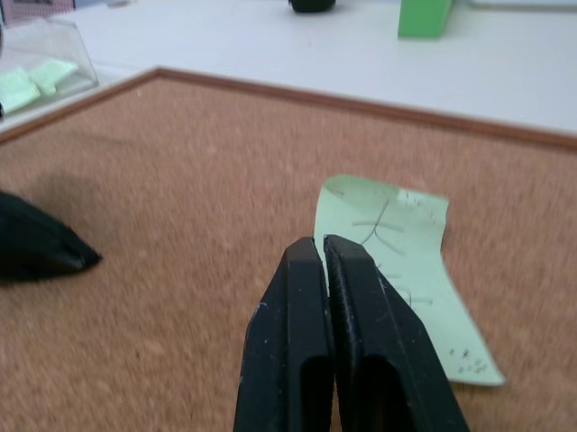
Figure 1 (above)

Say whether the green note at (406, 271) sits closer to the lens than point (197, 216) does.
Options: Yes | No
Yes
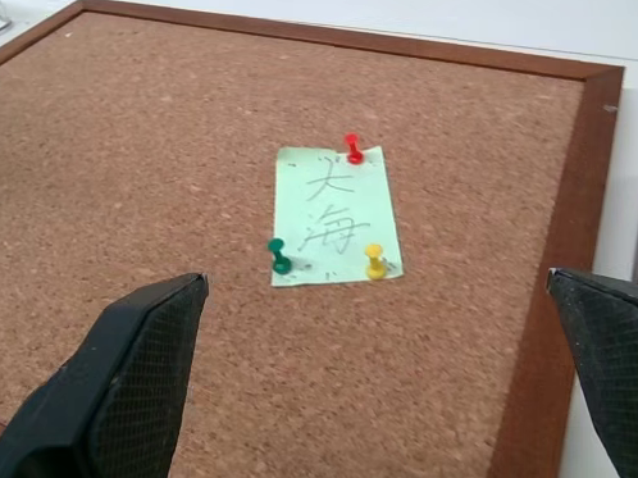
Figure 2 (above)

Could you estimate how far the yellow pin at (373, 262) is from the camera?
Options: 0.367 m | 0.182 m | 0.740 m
0.182 m
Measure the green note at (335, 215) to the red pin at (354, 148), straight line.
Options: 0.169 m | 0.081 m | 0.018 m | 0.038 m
0.038 m
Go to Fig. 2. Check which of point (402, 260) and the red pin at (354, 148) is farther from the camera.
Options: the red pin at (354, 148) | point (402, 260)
the red pin at (354, 148)
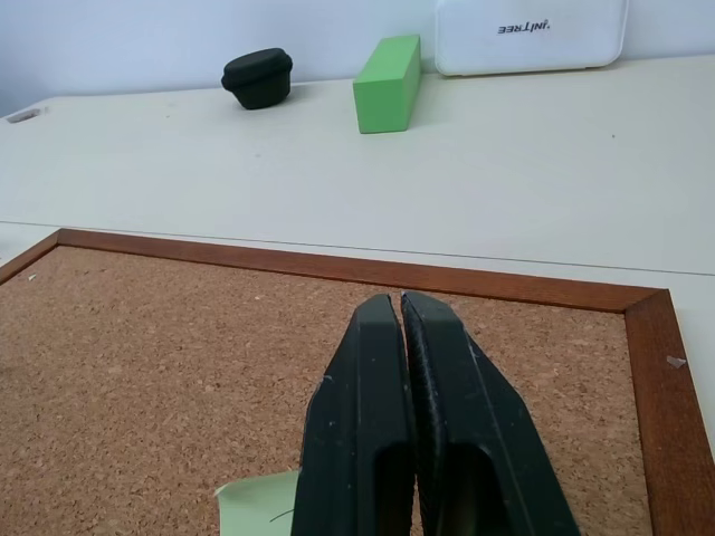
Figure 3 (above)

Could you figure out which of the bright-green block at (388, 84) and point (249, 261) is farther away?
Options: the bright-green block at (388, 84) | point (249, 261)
the bright-green block at (388, 84)
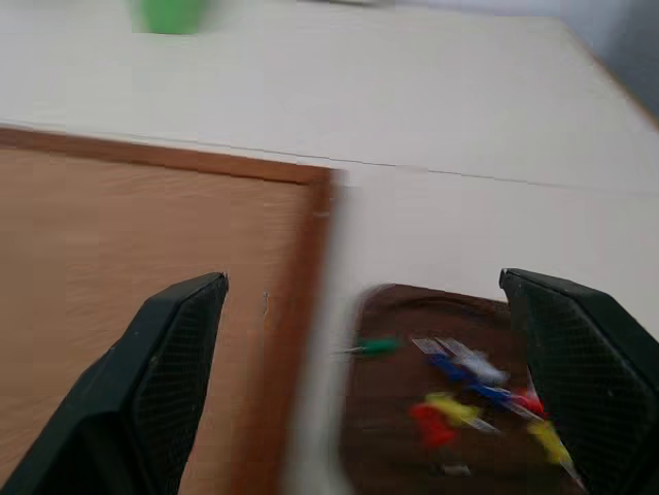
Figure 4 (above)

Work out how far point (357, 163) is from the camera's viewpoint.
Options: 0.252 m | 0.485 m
0.252 m
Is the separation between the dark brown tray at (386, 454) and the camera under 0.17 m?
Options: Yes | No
Yes
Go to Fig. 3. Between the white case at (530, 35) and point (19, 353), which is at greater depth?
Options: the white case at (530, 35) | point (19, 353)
the white case at (530, 35)
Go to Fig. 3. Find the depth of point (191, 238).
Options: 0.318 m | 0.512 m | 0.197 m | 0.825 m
0.318 m
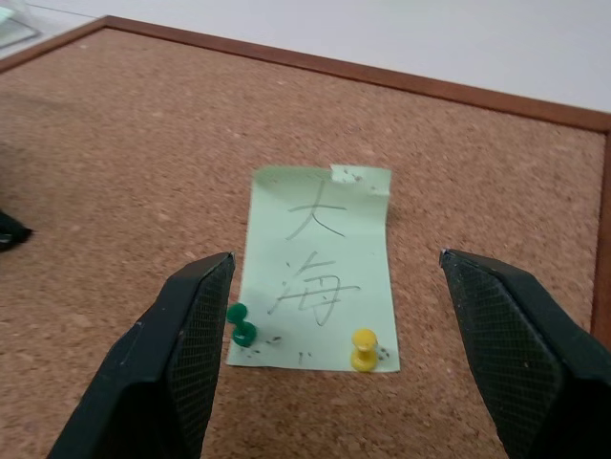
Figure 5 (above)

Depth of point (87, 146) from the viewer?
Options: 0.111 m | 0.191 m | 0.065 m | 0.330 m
0.191 m
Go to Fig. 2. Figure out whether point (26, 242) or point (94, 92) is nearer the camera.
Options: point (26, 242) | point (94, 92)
point (26, 242)
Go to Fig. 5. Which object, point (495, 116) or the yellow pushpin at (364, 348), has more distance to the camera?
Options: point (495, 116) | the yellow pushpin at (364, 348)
point (495, 116)
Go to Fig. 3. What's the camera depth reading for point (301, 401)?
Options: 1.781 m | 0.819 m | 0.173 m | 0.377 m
0.173 m
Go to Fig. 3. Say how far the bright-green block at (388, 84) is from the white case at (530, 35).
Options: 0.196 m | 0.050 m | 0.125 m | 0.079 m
0.196 m
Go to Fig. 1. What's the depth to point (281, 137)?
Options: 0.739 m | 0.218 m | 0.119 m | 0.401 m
0.218 m
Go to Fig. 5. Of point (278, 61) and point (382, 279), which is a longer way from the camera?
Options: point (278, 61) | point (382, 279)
point (278, 61)
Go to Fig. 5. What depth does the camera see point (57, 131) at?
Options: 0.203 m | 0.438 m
0.203 m
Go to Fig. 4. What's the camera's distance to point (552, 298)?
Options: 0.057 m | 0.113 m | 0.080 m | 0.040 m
0.080 m
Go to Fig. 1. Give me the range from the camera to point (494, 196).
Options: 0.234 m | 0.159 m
0.159 m
